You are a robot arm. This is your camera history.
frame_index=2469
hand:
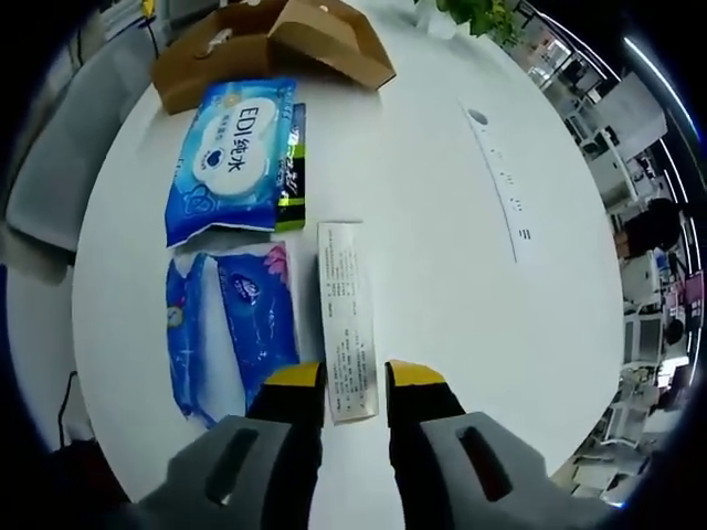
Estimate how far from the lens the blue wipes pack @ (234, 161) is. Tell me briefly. Estimated at 6.3 in.
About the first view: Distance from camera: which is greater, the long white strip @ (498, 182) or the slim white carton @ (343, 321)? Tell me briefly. The long white strip sits farther back.
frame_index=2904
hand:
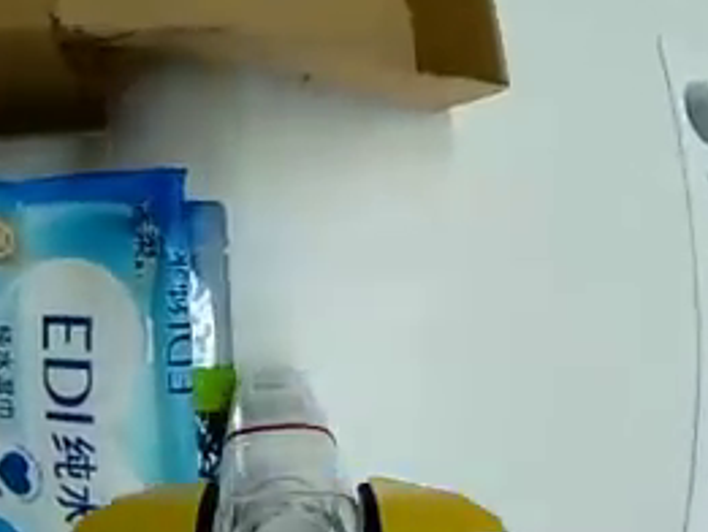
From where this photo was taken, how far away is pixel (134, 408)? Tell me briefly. Close to 6.7 in.
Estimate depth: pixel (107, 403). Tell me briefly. Roughly 6.6 in.
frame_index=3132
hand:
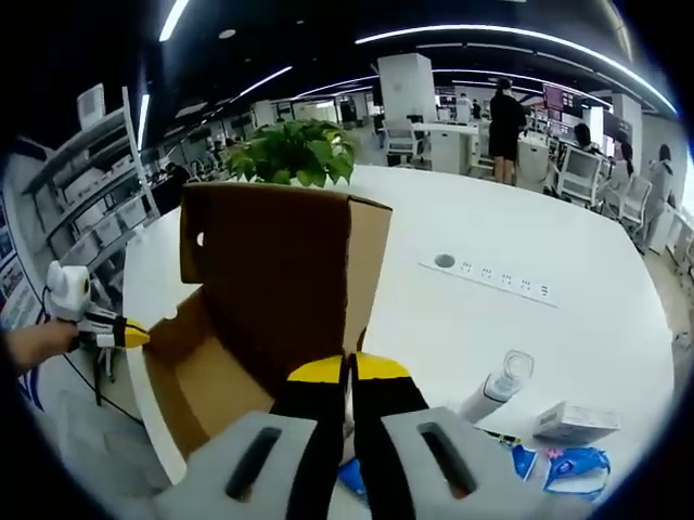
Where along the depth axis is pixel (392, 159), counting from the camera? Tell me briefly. Roughly 131.7 in from the viewpoint.
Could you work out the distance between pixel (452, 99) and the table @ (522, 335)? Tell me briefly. Close to 241.4 in.
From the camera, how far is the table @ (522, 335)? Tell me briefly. Estimated at 9.8 in.
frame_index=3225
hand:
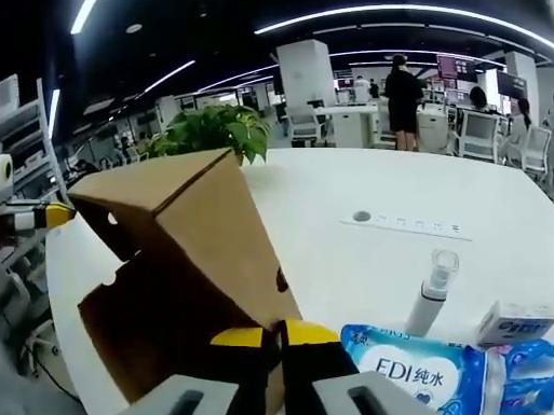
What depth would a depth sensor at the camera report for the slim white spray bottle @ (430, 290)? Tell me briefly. Around 6.6 in.
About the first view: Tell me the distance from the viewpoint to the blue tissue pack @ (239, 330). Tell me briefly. I'd estimate 4.5 in.
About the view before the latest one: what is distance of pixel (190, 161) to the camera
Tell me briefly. Approximately 181.4 in.
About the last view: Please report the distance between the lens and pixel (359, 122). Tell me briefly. I'd say 107.6 in.
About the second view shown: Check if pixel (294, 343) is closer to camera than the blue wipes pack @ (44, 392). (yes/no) no
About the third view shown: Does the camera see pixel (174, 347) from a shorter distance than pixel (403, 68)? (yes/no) yes
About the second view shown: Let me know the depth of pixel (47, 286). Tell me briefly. That's 6.6 in.
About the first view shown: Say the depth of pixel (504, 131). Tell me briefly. It's 12.0 in away.
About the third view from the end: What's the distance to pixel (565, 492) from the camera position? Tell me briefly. Roughly 9.7 in from the viewpoint.
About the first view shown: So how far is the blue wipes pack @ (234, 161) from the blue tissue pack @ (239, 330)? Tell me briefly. That's roughly 5.2 in.
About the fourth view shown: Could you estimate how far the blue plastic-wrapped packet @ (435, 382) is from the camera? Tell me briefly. The camera is 4.9 in from the blue plastic-wrapped packet @ (435, 382).
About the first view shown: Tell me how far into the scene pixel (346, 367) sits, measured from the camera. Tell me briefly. About 4.5 in from the camera.
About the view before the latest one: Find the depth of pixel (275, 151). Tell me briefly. 20.2 in or so.
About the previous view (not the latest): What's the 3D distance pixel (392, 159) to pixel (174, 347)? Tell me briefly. About 143.1 in.
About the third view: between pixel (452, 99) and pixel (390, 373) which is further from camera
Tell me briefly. Pixel (452, 99) sits farther back.
